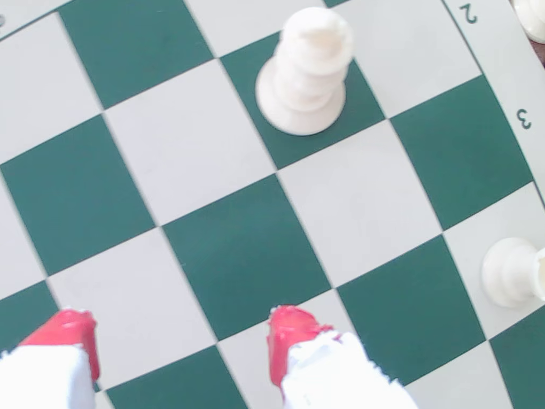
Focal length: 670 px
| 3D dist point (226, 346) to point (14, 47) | 4.4 inches |
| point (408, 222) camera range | 7.5 inches |
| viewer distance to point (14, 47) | 7.3 inches |
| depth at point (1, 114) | 7.3 inches |
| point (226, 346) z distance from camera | 7.3 inches |
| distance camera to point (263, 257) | 7.4 inches |
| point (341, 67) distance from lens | 6.1 inches |
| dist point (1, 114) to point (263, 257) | 3.5 inches |
